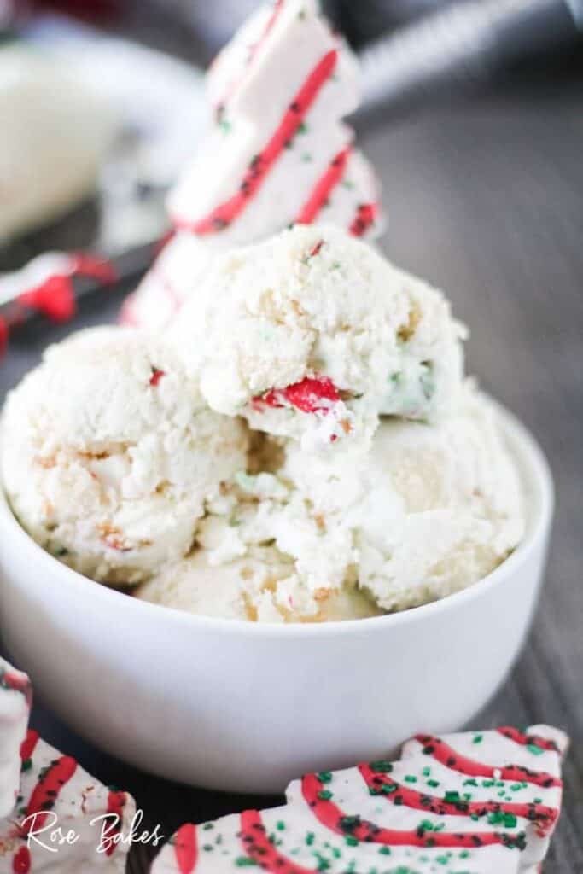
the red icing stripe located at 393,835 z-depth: 26.8 centimetres.
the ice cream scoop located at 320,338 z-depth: 28.9 centimetres.
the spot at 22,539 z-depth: 29.1 centimetres.
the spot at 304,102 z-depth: 32.9 centimetres.
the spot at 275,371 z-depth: 28.6 centimetres.
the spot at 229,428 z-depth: 29.9 centimetres.
